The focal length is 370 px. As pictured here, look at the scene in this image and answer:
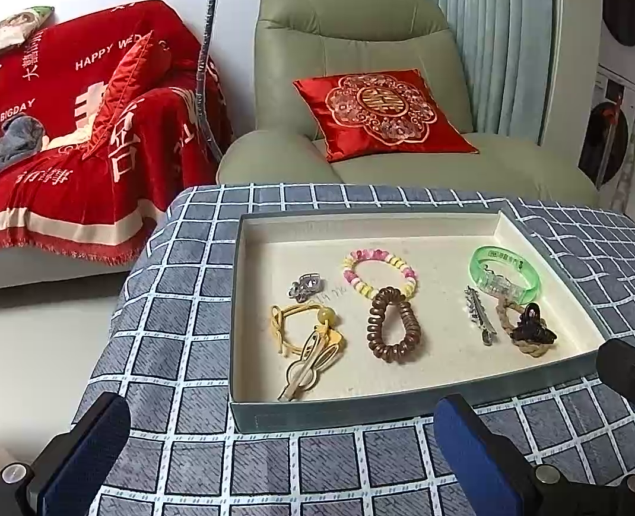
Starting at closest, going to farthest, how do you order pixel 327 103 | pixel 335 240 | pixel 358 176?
1. pixel 335 240
2. pixel 358 176
3. pixel 327 103

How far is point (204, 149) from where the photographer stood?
815 millimetres

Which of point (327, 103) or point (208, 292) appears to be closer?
point (208, 292)

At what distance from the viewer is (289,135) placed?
35.06 inches

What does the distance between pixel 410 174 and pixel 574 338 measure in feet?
1.88

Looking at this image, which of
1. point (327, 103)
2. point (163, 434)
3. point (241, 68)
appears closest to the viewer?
point (163, 434)

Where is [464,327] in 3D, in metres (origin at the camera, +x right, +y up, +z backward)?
(0.118, -0.053, -0.272)

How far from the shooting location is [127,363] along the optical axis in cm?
23.0

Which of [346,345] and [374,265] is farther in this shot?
[374,265]

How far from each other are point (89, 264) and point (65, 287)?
1.129ft

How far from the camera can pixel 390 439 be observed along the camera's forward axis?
0.650 ft

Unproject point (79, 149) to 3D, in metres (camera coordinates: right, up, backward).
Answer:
(-0.718, 0.352, -0.920)

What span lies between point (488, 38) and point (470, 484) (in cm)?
146.2

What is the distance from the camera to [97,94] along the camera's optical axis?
1.12m

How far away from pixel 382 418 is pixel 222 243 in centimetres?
23.7

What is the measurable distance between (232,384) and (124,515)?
103mm

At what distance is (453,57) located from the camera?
1.18 m

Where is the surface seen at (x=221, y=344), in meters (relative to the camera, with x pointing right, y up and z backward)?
(-0.071, -0.064, -0.261)

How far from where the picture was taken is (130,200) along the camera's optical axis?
0.78 meters

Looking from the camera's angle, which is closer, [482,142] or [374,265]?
[374,265]

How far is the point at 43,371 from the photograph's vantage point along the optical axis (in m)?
0.82

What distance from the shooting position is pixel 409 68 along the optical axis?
1.13 metres

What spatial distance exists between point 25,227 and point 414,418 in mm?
1028
